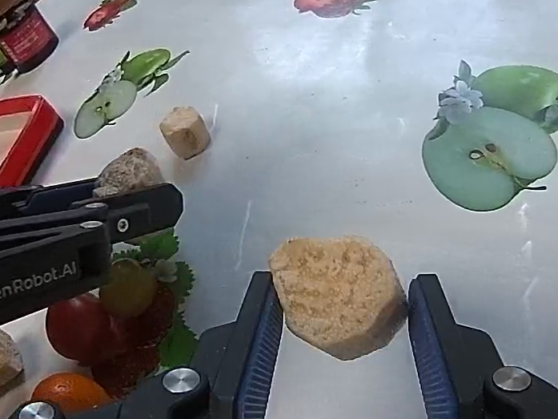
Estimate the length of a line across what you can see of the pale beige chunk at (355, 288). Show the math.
True size ≈ 2.7 cm
Endpoints: (282, 311), (398, 275)
Apparent size = √((398 - 282)² + (311 - 275)²) = 121 px
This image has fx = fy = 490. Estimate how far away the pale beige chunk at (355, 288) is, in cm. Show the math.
Depth = focal length × true size / apparent size = 490 × 2.7 / 121 = 10.9 cm
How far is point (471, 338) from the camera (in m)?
0.088
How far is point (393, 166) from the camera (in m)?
0.222
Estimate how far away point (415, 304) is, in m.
0.106
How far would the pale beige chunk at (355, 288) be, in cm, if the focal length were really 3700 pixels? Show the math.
Depth = focal length × true size / apparent size = 3700 × 2.7 / 121 = 82.6 cm
